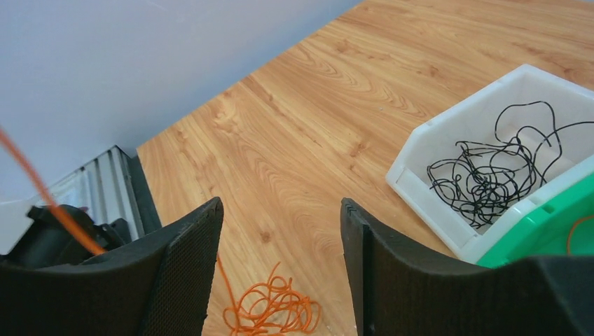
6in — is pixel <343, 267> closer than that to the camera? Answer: No.
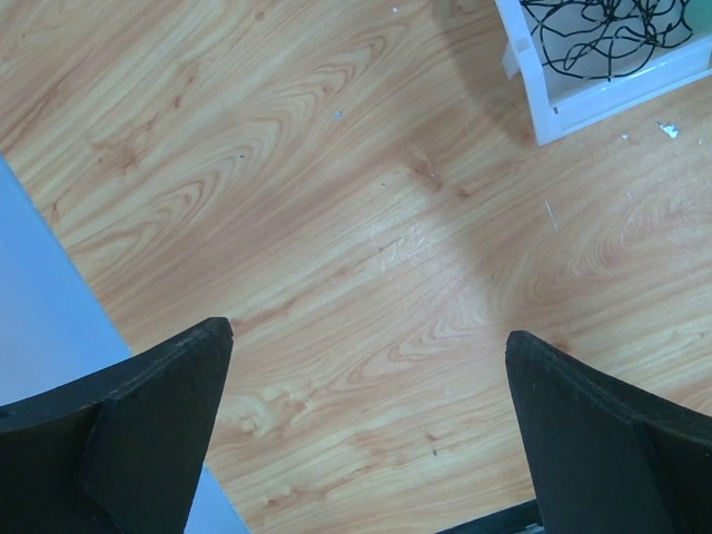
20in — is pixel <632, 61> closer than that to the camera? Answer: Yes.
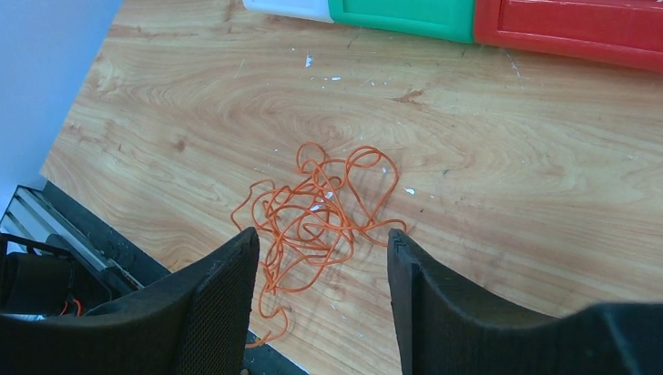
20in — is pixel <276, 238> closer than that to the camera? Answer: Yes.
